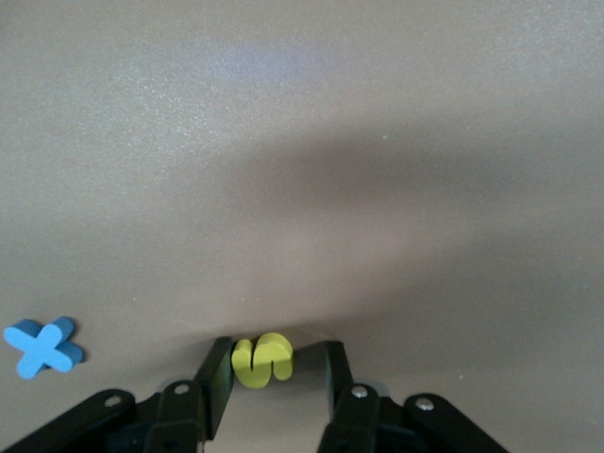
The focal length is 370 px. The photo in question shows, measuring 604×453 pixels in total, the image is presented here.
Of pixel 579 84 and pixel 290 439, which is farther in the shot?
pixel 290 439

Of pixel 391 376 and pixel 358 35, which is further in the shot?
pixel 391 376

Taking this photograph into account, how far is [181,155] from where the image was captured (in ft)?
0.459

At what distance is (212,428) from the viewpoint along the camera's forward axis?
0.417ft

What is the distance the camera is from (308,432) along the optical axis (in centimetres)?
16.5

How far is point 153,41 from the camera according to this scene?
132mm

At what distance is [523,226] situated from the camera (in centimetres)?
14.2

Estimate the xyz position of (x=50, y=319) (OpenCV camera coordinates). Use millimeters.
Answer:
(-109, 39, 156)

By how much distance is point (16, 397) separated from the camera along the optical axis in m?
0.165

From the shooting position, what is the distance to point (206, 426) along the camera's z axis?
122 mm

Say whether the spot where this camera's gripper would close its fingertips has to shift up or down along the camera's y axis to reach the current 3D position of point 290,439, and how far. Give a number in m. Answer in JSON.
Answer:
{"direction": "down", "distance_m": 0.037}

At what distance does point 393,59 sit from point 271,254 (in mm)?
86

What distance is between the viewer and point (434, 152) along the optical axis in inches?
5.39

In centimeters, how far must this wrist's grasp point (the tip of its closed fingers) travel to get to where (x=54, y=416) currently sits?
10.8

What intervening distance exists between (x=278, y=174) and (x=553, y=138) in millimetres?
103

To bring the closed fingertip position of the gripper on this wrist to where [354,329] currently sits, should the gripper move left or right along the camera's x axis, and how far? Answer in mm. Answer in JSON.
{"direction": "right", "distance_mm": 32}

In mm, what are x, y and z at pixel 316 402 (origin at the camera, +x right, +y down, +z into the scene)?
(5, 78, 162)

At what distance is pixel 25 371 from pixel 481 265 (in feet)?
0.635

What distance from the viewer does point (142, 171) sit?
0.142m

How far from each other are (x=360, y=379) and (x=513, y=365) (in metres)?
0.066

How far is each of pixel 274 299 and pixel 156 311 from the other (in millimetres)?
51

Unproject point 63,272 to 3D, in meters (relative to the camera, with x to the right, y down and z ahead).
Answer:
(-0.101, 0.019, 0.151)

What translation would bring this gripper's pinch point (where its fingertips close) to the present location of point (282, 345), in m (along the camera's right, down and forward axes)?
(0.002, -0.012, -0.017)

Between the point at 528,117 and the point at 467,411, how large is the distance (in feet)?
0.412
